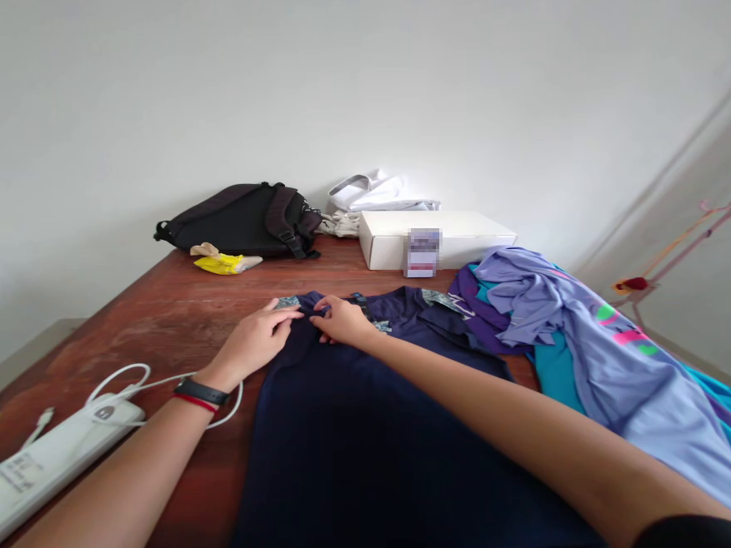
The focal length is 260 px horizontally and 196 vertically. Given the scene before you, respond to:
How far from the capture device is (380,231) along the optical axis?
59.1 centimetres

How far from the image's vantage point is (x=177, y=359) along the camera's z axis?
1.282 feet

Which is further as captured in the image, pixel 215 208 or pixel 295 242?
pixel 215 208

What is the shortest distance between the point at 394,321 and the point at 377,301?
0.080 m

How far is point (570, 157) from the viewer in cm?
115.0

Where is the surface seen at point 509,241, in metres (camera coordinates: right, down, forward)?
(0.337, -0.103, 0.634)

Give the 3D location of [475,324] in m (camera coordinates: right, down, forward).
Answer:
(0.196, 0.120, 0.494)

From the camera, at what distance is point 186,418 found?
0.873ft

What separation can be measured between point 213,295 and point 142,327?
0.452 feet

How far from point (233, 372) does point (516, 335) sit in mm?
430

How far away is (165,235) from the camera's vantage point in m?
0.633

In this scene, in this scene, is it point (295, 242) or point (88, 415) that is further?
point (295, 242)

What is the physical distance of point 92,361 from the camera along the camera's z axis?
0.380m

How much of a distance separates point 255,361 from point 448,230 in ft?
1.741

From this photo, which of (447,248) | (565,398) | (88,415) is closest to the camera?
(88,415)

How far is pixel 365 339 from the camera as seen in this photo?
353 mm

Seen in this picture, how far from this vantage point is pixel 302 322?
445 millimetres

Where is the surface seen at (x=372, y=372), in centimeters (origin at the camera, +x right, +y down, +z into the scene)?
(0.8, 18.4, 38.0)

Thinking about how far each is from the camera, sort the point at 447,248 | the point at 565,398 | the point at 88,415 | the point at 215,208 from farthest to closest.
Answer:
the point at 215,208 → the point at 447,248 → the point at 565,398 → the point at 88,415

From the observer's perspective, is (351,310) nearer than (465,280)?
Yes

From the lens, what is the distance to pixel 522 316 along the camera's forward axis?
1.563ft

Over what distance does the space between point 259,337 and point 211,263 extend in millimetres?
374

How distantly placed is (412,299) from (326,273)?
220mm
